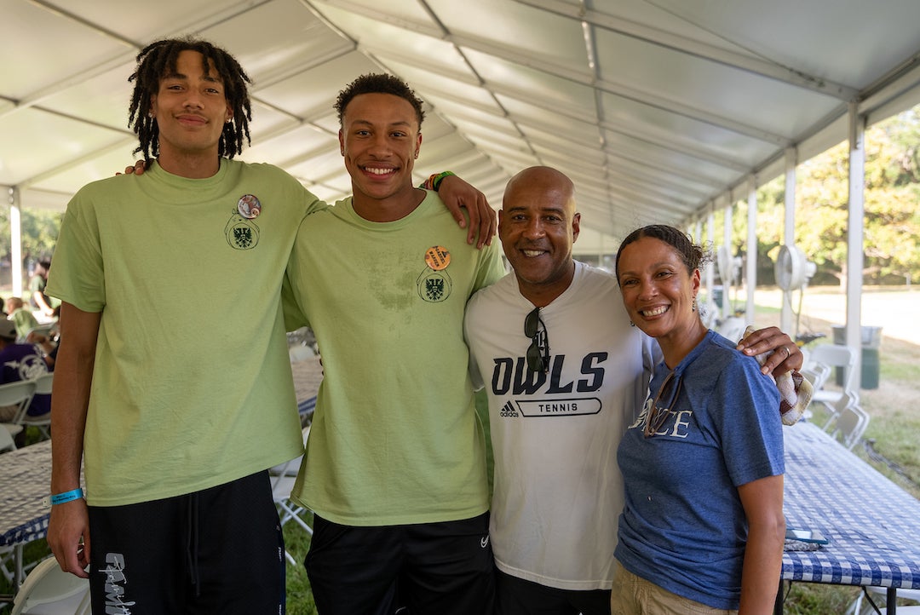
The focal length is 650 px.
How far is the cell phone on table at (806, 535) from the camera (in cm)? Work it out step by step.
Endpoints: (785, 535), (827, 540)
True size: about 15.0 cm
Size in the image = sqrt((827 - 785)^2 + (540 - 535)^2) = 42 px
Depth = focal length * true size / size in the image = 650 * 15.0 / 42 = 232.1 cm
